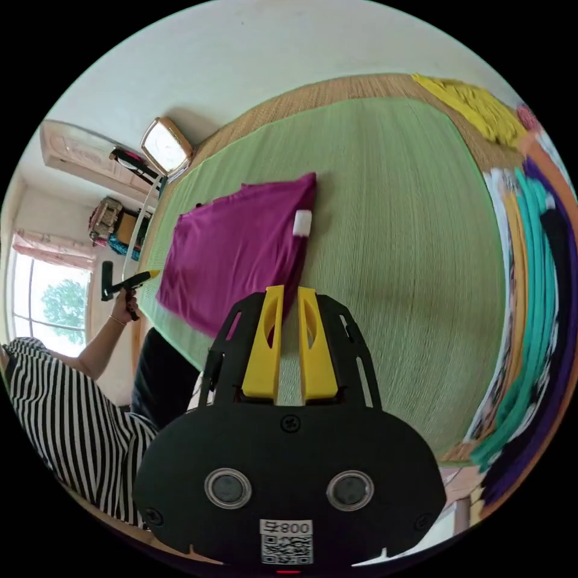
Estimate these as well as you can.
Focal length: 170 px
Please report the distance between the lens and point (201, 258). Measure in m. 0.340 metres
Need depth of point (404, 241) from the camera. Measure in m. 0.158 metres
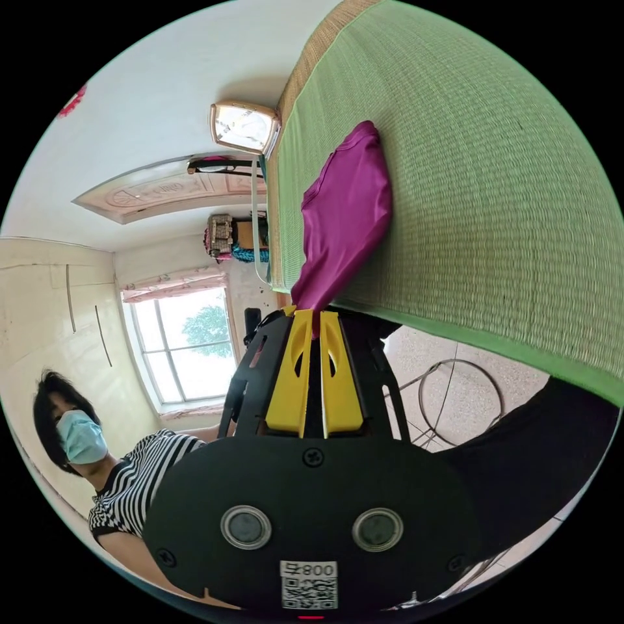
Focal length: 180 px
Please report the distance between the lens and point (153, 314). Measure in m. 2.242 metres
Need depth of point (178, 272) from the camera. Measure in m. 2.110 metres
